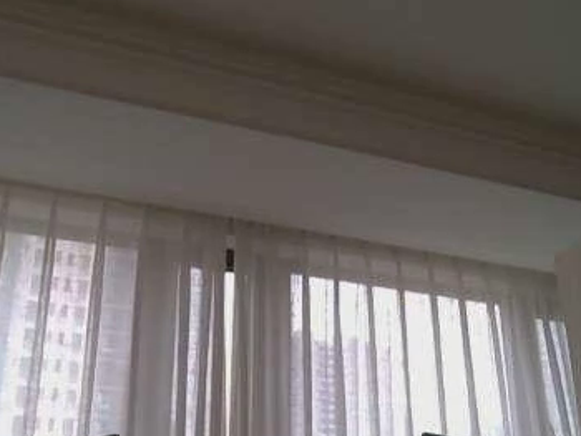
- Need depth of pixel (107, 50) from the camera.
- 190.4 centimetres
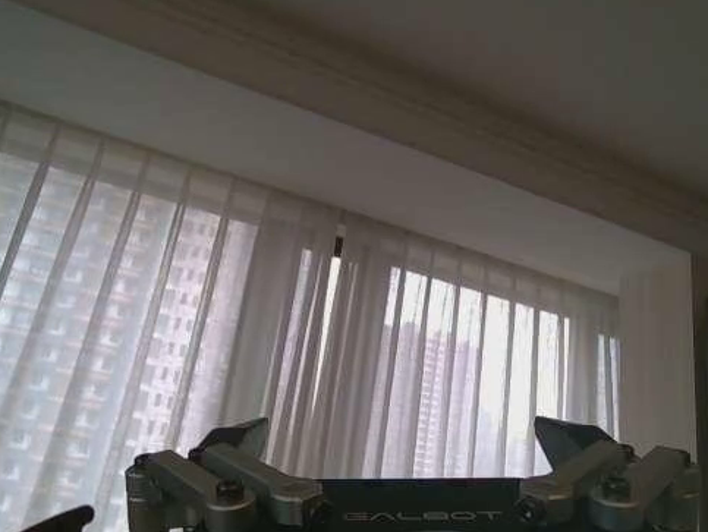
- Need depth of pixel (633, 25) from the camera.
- 167.8 centimetres
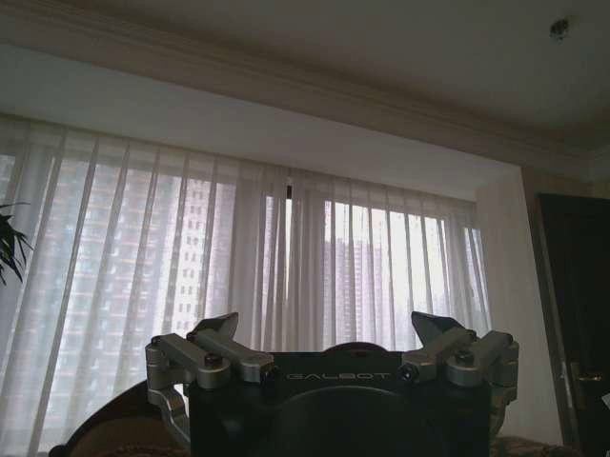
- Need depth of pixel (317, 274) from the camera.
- 272.7 centimetres
